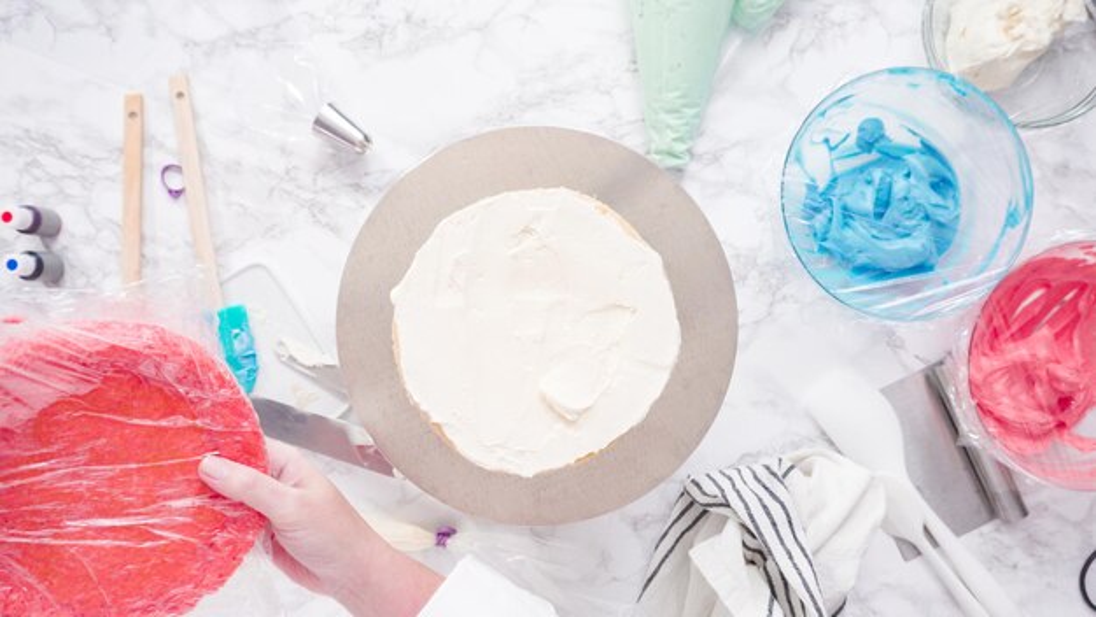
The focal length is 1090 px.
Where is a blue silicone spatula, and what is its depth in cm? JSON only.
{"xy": [205, 246], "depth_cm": 91.5}
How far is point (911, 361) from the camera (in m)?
0.915
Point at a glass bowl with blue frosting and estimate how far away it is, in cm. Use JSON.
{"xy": [907, 193], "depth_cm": 86.2}
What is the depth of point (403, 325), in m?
0.804
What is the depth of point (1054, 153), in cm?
91.5
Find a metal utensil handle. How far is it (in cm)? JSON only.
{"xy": [979, 458], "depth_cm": 89.7}
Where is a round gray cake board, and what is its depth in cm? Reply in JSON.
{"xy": [657, 230], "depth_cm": 81.7}
